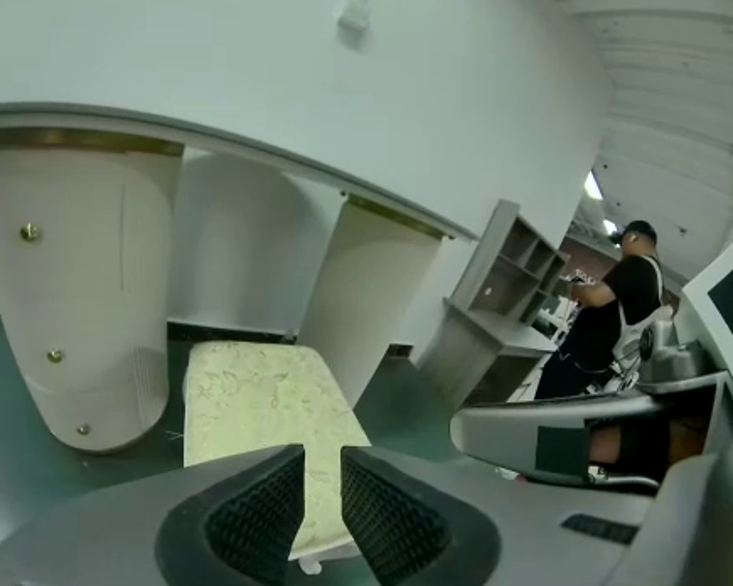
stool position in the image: 260,410
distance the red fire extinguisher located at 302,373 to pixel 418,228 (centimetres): Not in the image.
